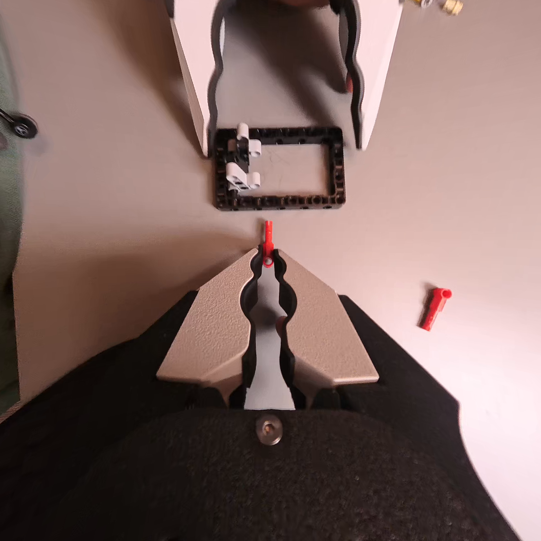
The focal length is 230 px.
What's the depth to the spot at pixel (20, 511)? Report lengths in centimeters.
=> Approximately 12.6 centimeters.
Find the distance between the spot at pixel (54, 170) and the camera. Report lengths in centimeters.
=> Approximately 16.0 centimeters.
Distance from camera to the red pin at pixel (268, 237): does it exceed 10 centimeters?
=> Yes.
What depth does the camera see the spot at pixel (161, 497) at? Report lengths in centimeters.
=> Approximately 4.1 centimeters.
